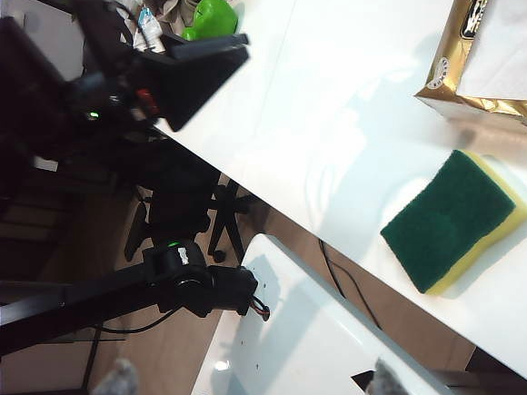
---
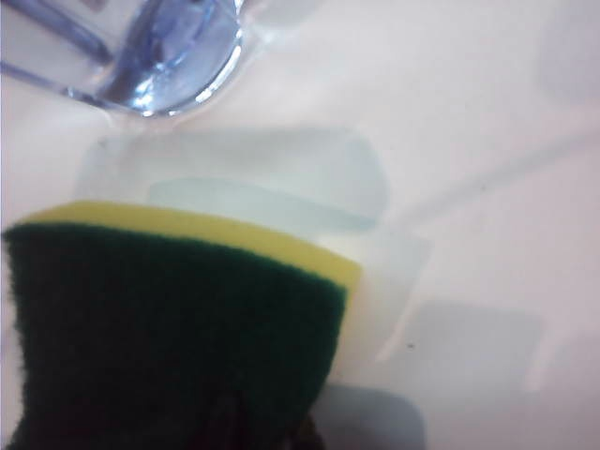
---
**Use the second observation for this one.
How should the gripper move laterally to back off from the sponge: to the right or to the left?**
right

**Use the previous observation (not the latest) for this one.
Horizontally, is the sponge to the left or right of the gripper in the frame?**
right

